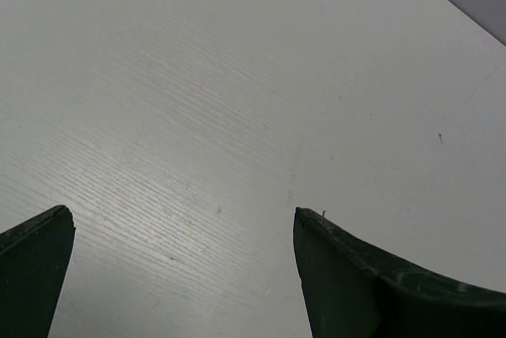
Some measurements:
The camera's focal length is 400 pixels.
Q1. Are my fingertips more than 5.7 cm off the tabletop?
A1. Yep

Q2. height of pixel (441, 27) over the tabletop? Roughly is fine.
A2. 0 cm

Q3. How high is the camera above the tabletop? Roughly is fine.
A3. 28 cm

